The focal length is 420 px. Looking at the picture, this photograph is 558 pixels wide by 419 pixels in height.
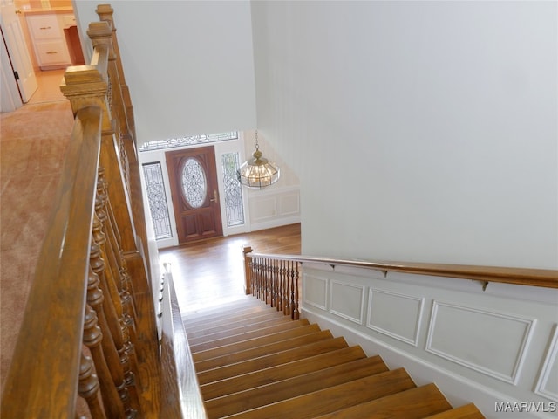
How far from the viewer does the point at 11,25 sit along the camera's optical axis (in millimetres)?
3812

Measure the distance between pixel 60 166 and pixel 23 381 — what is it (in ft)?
6.75

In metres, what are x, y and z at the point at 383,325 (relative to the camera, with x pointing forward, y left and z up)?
(3.20, -0.80, -0.89)

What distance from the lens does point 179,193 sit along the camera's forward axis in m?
8.49

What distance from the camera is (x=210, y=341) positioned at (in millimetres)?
4473

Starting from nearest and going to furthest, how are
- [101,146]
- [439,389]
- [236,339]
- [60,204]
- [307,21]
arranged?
[60,204] → [101,146] → [439,389] → [307,21] → [236,339]

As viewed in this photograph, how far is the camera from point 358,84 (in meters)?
2.86

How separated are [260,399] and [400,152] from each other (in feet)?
6.15

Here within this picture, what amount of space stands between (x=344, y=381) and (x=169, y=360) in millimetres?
1695

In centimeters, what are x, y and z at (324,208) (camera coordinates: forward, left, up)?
(385, -42, 1)

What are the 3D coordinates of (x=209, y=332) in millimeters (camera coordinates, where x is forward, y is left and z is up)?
(4961, 827, -1462)

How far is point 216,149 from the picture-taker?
834 centimetres

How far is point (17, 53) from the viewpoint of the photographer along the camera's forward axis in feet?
12.6

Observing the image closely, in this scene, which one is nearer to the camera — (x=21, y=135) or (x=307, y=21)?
(x=21, y=135)

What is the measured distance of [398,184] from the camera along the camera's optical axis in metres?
2.62

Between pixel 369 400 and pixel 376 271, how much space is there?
92cm

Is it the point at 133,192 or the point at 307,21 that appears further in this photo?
the point at 307,21

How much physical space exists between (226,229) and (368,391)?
658 centimetres

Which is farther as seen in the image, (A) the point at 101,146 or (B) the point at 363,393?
(B) the point at 363,393

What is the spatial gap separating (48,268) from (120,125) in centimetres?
238

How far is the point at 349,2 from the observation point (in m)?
2.78

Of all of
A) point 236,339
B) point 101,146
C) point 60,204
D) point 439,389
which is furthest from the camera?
point 236,339

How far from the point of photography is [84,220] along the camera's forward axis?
3.06 feet
